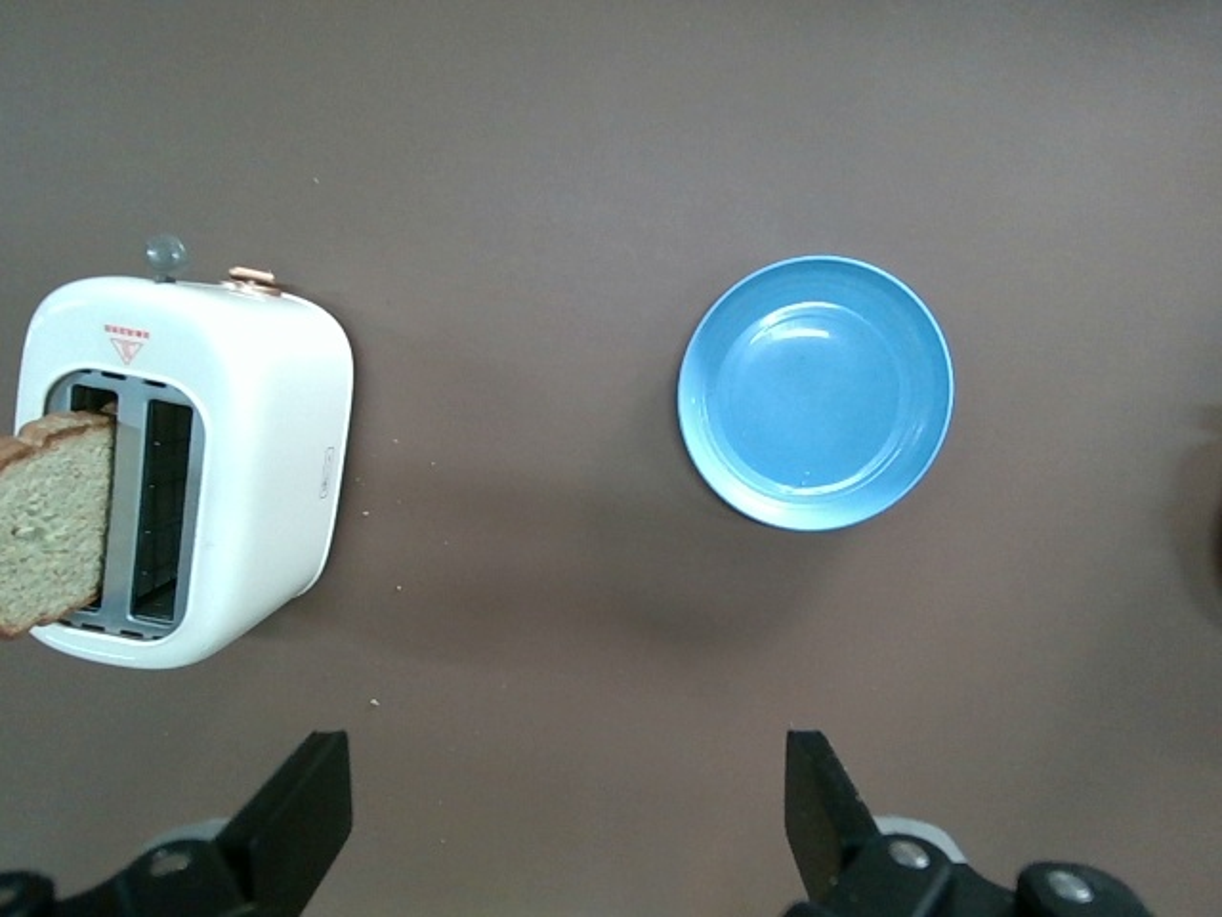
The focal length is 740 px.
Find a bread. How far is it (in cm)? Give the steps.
Location: (58, 467)
Opposite edges: (57, 415), (57, 619)
Apparent size = 619 - 415 = 204 px
Physical size ≈ 11.1 cm
Depth = focal length * physical size / apparent size = 740 * 11.1 / 204 = 40.3 cm
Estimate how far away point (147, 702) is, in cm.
60.4
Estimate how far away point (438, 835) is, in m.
0.622
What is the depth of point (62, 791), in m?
0.618
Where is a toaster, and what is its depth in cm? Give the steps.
Location: (222, 377)
Opposite edges: (179, 282), (198, 660)
Apparent size = sqrt((198 - 179)^2 + (660 - 282)^2) = 378 px
Physical size ≈ 21.5 cm
Depth = focal length * physical size / apparent size = 740 * 21.5 / 378 = 42.1 cm
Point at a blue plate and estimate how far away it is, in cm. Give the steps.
Location: (816, 377)
Opposite edges: (815, 256), (815, 530)
Apparent size = 530 - 256 = 274 px
Physical size ≈ 19.7 cm
Depth = focal length * physical size / apparent size = 740 * 19.7 / 274 = 53.2 cm
